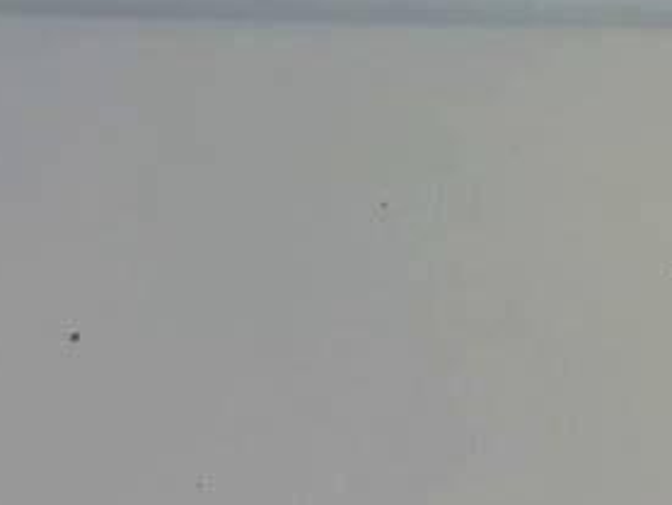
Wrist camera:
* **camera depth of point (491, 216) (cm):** 59
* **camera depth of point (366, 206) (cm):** 59
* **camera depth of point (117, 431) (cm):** 46
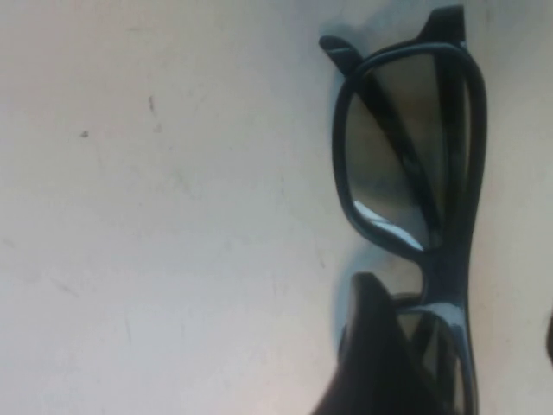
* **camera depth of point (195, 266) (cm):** 18
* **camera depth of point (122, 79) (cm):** 17
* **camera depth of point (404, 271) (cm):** 19
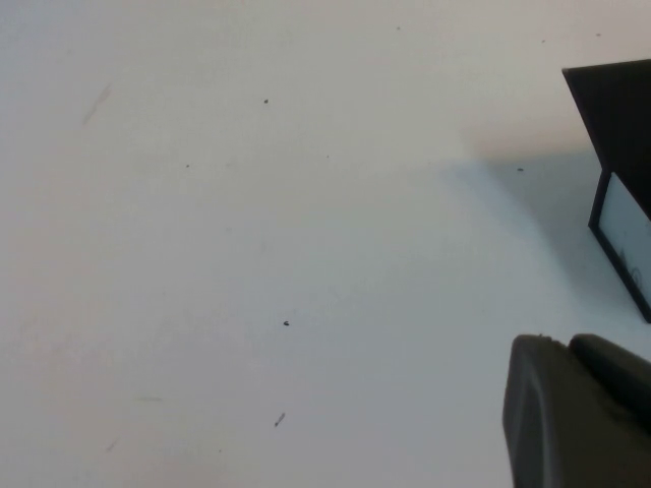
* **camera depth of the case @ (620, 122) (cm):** 28
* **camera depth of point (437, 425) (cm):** 26
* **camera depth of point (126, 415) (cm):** 29
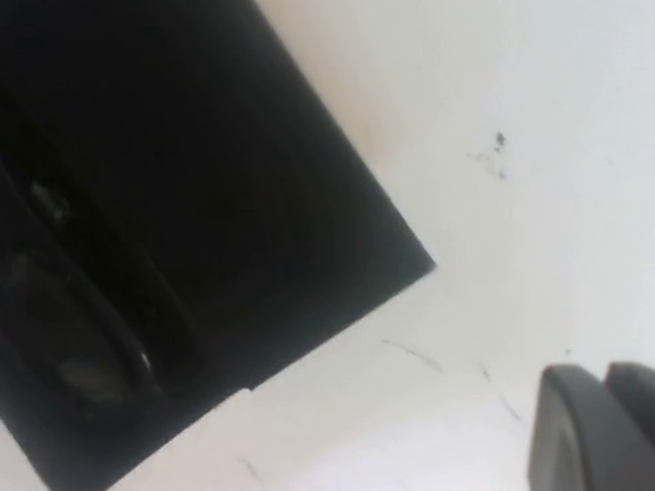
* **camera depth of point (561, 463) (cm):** 11
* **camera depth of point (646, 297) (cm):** 33
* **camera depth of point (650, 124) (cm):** 34
